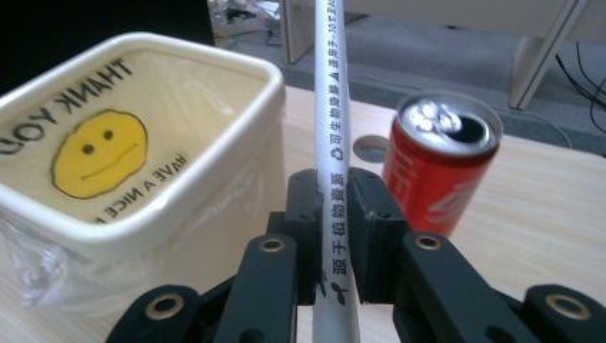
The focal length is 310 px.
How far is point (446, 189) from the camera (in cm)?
16.5
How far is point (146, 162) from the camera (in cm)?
30.1
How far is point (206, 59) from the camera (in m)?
0.237
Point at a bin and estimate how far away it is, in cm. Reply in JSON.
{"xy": [135, 172], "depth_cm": 29.4}
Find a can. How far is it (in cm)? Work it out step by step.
Position in the image: (438, 172)
Edge pixels: (387, 151), (484, 173)
Size in pixels = sqrt((484 - 387)^2 + (173 - 151)^2) = 99 px
True size: about 5.1 cm
Distance = focal length * true size / size in pixels = 310 * 5.1 / 99 = 16.0 cm
